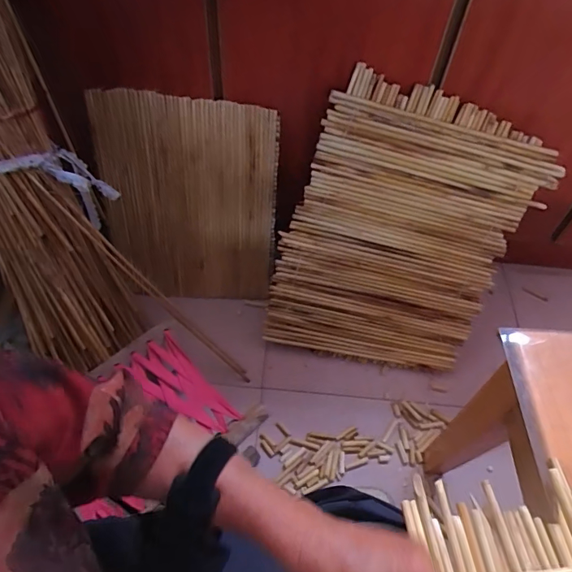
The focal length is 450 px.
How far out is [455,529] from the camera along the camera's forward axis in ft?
1.350

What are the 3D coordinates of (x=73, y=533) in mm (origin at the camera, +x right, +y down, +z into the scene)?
(-136, 159, 291)

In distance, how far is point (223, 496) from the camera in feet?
1.056

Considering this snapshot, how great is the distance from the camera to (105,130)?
88.2cm

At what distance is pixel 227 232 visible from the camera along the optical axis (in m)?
1.004

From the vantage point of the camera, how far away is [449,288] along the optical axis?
90.5 cm

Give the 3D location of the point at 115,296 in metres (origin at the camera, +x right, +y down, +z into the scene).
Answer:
(-0.315, 0.020, 0.837)

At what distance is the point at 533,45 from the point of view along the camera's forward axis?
2.450 ft

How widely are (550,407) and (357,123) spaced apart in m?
0.548

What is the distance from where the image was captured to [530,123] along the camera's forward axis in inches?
34.21

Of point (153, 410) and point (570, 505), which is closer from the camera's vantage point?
point (153, 410)

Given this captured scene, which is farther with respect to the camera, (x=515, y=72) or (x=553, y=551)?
(x=515, y=72)

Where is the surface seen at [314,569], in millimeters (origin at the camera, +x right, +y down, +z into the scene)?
(19, 185, 295)

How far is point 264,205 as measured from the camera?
0.968m

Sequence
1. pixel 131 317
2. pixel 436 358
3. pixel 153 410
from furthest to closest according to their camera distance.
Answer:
pixel 436 358, pixel 131 317, pixel 153 410

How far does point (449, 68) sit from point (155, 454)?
76.8 centimetres

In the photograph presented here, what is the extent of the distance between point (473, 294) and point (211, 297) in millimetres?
577

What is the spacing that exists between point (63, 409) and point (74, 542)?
3.30 inches

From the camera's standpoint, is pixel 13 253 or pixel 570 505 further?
pixel 13 253

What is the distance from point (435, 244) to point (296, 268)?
27.4cm

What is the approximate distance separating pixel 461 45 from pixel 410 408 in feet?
2.209

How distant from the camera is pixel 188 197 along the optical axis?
0.968 m

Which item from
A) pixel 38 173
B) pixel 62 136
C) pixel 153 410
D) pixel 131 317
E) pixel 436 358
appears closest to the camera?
pixel 153 410
